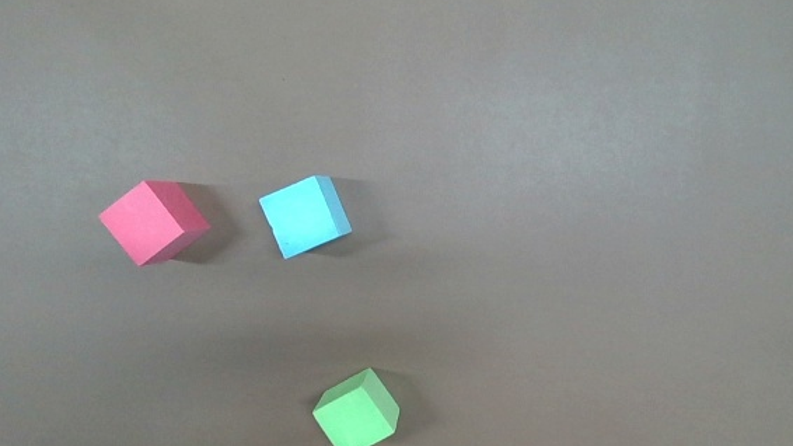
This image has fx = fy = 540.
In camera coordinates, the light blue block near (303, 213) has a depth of 503 mm.
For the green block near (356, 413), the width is 75 mm.
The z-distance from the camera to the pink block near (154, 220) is 505 mm.
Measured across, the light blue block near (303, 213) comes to 69 mm.
